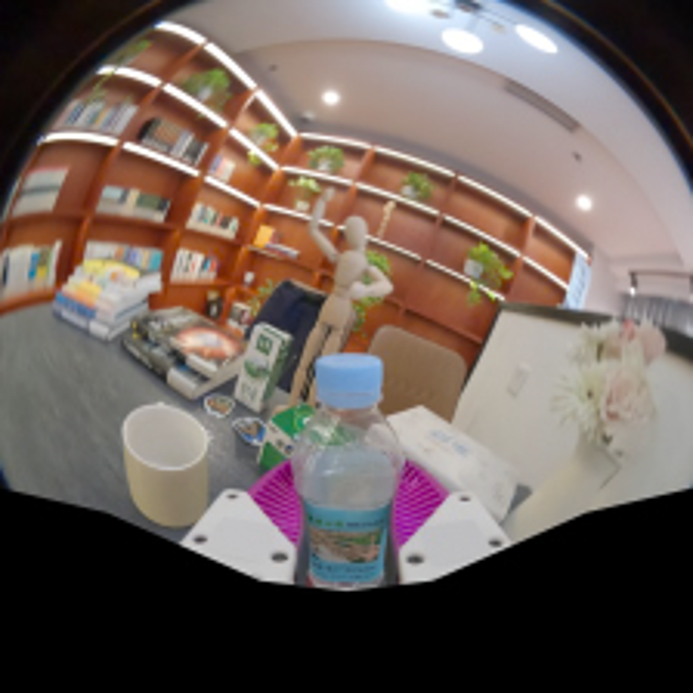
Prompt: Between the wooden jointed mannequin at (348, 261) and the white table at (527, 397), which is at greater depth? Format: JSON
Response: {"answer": "white table"}

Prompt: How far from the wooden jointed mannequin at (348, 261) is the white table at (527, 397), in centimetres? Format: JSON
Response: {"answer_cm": 66.0}

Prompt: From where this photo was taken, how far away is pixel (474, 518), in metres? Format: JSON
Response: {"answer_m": 0.072}

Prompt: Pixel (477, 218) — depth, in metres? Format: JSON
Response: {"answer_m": 2.108}

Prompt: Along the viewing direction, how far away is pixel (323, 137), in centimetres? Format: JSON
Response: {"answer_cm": 209.9}

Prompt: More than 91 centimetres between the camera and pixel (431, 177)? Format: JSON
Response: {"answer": true}

